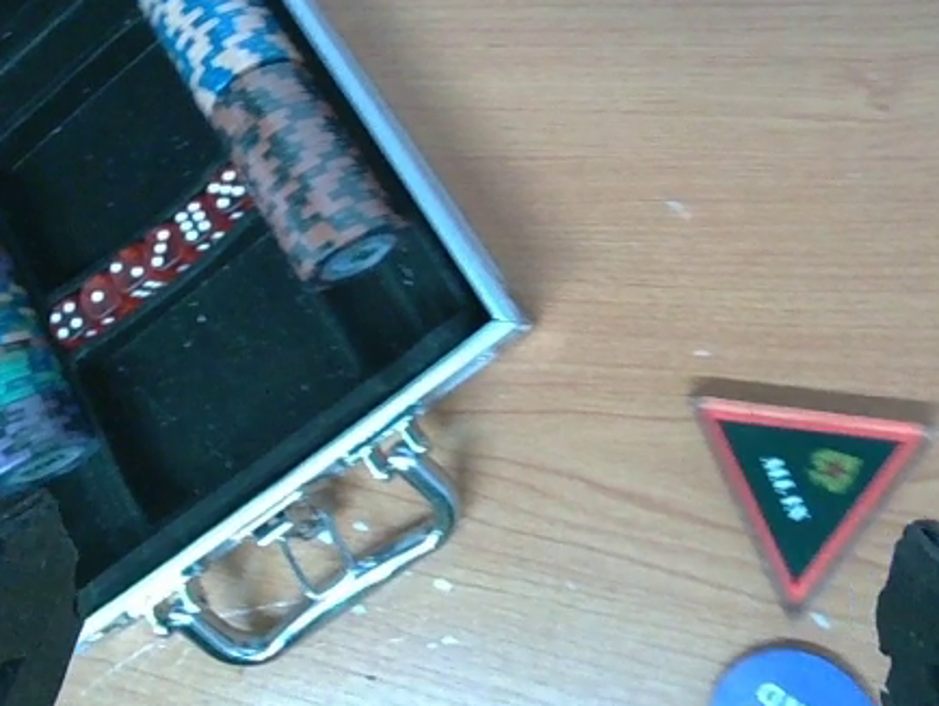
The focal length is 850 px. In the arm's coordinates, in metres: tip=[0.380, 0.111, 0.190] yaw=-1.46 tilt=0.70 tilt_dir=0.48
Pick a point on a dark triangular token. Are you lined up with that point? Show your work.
Dark triangular token: at (808, 473)
Spot straight below the gripper: (659, 445)
Offset right in the image ≈ 0.044 m
Offset up in the image ≈ -0.007 m
Image right, in the arm's axes = (cos(yaw), sin(yaw)) = (cos(-1.46), sin(-1.46)) = (0.111, -0.994)
Image up, in the arm's axes = (-sin(yaw), cos(yaw)) = (0.994, 0.111)
Move = offset right × image right + offset up × image up = 0.044 × (0.111, -0.994) + (-0.007) × (0.994, 0.111) = (-0.002, -0.045) m
Goal = tip + move = (0.380, 0.111) + (-0.002, -0.045) = (0.378, 0.066) m
Distance to move = √((-0.002)² + (-0.045)²) = 0.045 m
Lined up (within 0.02 m)? 0.045 ≥ 0.02, so no
